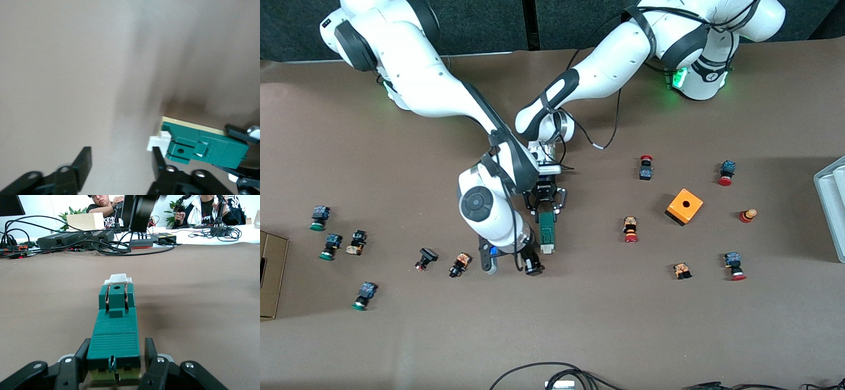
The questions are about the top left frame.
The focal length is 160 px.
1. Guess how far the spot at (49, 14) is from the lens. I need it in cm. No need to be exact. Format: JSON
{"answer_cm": 22}
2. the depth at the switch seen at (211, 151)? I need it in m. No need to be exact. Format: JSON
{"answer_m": 0.22}
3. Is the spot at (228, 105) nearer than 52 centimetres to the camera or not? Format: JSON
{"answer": true}
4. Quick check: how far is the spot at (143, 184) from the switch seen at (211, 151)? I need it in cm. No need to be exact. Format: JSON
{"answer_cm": 16}
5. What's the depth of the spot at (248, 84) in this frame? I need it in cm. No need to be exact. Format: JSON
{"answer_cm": 21}
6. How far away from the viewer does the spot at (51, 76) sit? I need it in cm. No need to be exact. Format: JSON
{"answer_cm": 26}
